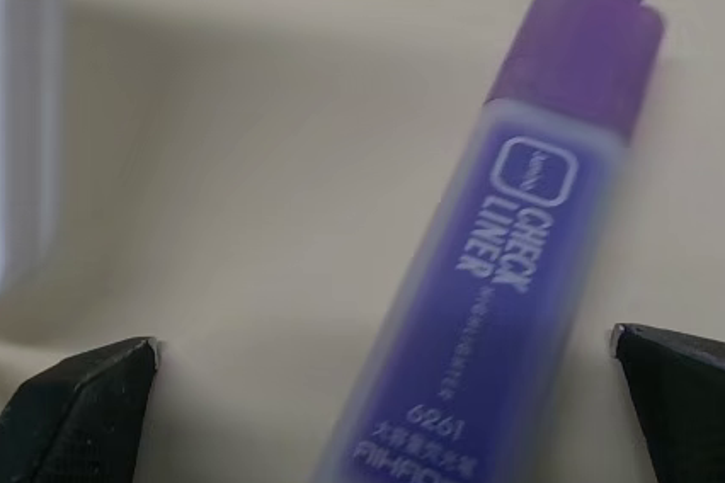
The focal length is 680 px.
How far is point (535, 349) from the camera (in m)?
0.09
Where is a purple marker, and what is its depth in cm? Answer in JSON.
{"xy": [494, 337], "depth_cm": 8.7}
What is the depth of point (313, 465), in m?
0.09
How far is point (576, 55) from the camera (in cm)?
10.7
